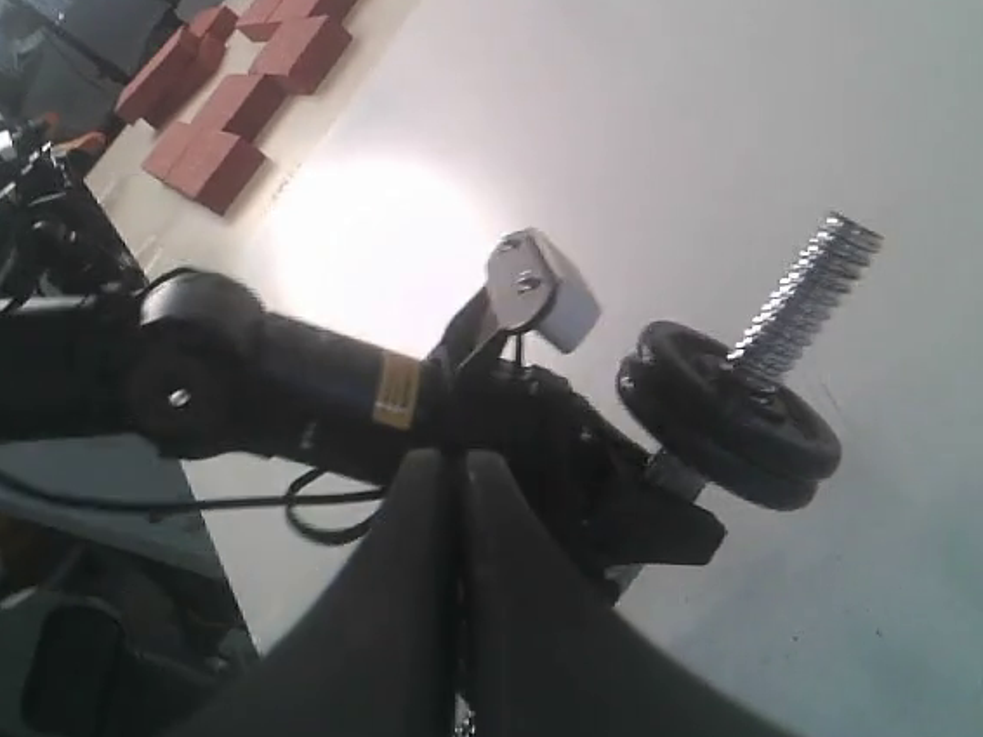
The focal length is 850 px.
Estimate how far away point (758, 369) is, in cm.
29.5
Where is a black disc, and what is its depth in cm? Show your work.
Location: (761, 442)
Edges: (694, 466), (749, 386)
Apparent size = sqrt((749 - 694)**2 + (466 - 386)**2) = 97 px
Physical size ~ 3.3 cm
Depth = focal length * physical size / apparent size = 850 * 3.3 / 97 = 28.9 cm
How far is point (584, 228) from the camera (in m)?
0.634
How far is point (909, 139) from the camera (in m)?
0.470
